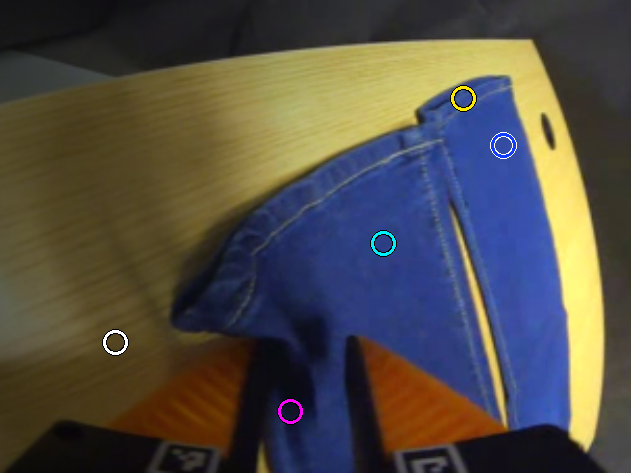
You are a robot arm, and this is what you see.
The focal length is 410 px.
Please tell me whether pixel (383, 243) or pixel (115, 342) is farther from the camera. That's pixel (383, 243).
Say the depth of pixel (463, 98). I'd say 30.7 centimetres.
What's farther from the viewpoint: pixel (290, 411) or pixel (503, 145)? Pixel (503, 145) is further.
